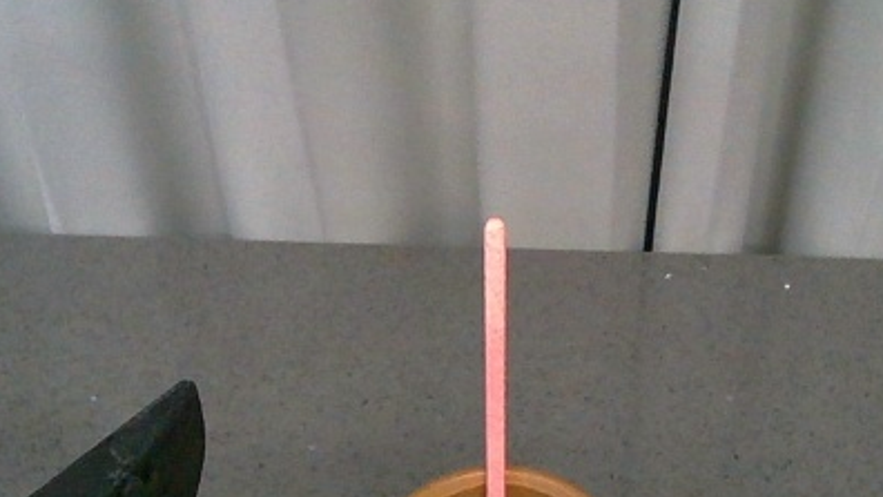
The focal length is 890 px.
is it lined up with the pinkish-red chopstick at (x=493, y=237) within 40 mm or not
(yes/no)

no

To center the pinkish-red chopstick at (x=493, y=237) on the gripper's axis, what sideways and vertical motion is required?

0.3 cm to the left and 8.1 cm down

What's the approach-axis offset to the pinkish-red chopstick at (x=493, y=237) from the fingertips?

16.8 cm

